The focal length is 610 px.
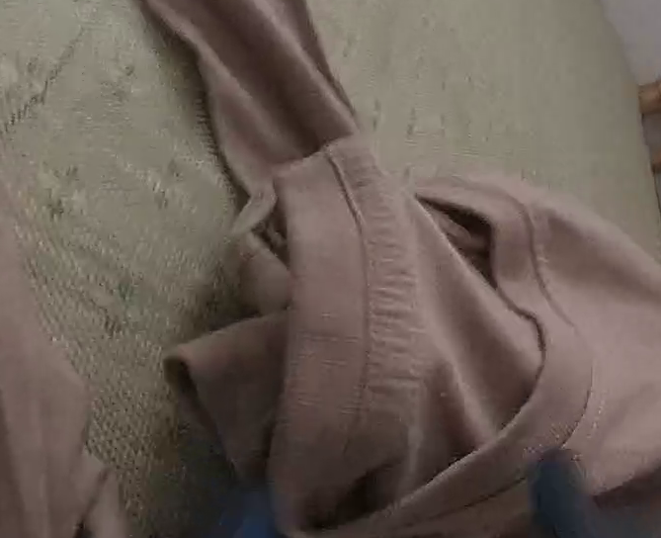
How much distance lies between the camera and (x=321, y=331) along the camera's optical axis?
0.14 metres

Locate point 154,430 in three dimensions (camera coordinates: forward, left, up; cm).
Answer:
(17.2, 5.3, -4.7)

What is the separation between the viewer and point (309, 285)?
0.14 m

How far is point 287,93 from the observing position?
0.23 meters

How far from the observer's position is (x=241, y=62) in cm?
21.5

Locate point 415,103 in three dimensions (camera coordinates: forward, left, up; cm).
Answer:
(35.2, -4.9, 9.9)

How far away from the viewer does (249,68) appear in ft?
0.71

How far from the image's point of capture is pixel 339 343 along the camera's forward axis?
0.451 ft

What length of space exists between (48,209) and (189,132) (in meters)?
0.06

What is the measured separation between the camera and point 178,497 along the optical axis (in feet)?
0.56

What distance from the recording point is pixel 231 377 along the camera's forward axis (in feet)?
0.51

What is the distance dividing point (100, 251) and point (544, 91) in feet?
1.80

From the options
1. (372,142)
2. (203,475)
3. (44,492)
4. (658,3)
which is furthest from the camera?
(658,3)

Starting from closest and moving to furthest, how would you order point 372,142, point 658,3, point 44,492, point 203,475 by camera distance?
point 44,492, point 203,475, point 372,142, point 658,3

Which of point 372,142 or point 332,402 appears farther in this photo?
point 372,142

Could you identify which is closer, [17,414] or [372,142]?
[17,414]

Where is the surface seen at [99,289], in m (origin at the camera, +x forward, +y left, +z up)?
(0.169, 0.068, -0.005)

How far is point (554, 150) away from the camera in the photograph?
57.4 cm

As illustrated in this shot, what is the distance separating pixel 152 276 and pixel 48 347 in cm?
4.6

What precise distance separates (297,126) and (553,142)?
1.401ft

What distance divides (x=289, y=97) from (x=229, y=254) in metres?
0.07

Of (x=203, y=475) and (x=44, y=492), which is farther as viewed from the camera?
(x=203, y=475)

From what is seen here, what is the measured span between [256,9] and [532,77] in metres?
0.44
